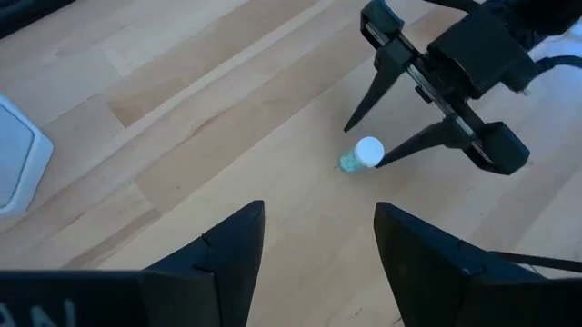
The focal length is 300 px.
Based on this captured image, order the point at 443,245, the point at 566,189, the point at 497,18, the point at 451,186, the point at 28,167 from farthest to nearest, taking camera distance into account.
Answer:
the point at 566,189 → the point at 451,186 → the point at 28,167 → the point at 497,18 → the point at 443,245

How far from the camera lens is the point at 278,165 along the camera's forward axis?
0.318 metres

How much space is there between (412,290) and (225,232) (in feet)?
0.173

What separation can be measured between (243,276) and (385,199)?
0.914 ft

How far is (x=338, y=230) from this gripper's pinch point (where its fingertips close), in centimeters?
21.5

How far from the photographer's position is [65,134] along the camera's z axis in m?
0.289

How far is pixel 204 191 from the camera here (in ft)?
0.986

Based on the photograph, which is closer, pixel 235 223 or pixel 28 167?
pixel 235 223

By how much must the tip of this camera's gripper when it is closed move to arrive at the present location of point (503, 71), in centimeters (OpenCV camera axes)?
(14.0, -8.7, 9.8)

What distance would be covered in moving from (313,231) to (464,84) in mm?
194

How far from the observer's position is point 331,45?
0.355m

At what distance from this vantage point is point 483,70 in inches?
8.34

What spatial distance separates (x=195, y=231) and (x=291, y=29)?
254 millimetres

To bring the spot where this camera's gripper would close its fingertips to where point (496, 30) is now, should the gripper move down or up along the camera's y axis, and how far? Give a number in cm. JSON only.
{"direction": "up", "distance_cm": 11.7}

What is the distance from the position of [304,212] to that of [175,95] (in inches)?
7.28

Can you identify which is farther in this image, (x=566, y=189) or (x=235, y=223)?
(x=566, y=189)

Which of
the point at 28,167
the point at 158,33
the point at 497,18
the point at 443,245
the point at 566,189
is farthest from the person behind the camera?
the point at 566,189

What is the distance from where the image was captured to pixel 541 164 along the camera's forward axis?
373mm

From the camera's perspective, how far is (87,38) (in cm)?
30.9

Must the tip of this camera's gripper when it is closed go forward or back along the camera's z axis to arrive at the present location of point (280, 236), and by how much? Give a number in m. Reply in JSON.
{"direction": "forward", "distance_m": 0.195}

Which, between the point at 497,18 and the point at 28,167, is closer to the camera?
the point at 497,18

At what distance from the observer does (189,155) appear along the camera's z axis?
0.999ft

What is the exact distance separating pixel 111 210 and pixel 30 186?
69 mm

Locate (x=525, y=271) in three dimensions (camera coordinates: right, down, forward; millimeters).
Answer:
(48, 22, 61)

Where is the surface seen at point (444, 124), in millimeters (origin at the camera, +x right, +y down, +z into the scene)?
(129, -35, 250)

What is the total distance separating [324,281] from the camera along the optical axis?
30.3 centimetres

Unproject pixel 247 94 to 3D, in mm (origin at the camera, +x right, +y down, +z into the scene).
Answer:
(-51, -79, 326)
